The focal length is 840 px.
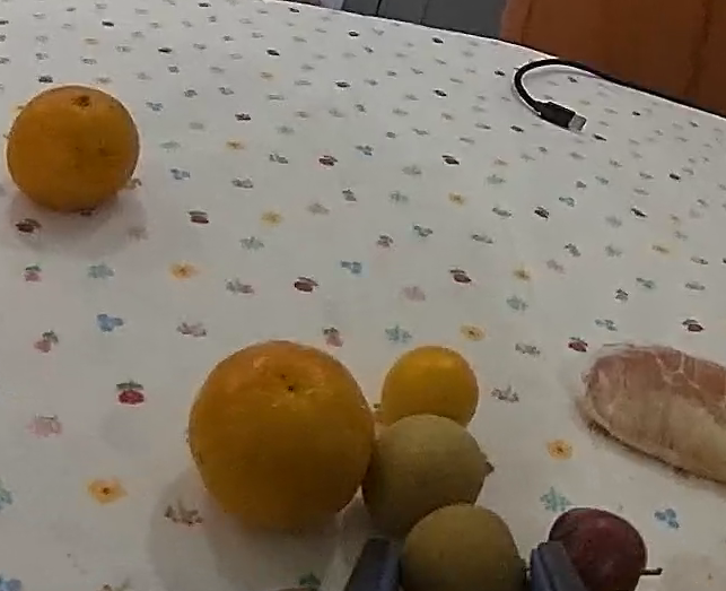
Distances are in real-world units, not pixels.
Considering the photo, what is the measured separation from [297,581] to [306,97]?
0.848 feet

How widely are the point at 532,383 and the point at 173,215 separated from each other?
126mm

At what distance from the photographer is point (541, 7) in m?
0.553

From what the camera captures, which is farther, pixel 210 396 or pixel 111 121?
pixel 111 121

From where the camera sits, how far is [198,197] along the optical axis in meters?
0.283

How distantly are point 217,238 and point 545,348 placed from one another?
0.358 ft

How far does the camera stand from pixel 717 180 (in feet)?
1.429

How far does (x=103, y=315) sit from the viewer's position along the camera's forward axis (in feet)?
0.722

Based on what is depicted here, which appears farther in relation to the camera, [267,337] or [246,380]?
[267,337]

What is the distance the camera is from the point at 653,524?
202 mm

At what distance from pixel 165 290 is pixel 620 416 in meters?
0.133

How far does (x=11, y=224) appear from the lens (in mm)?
244

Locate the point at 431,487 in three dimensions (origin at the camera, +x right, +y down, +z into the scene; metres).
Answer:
(0.014, 0.040, 0.171)

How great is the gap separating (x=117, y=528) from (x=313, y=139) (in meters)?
0.207

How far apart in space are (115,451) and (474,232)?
17.1cm

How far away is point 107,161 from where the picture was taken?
24.9 centimetres

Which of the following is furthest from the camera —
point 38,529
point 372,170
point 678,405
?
point 372,170

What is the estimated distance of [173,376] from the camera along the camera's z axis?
0.682 ft

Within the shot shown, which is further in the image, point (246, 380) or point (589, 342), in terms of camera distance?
point (589, 342)

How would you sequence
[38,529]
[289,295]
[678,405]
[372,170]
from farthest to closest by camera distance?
1. [372,170]
2. [289,295]
3. [678,405]
4. [38,529]

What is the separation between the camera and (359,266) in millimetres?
271

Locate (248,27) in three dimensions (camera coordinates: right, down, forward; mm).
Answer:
(-65, -148, 447)

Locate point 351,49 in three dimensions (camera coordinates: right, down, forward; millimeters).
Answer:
(-8, -136, 452)
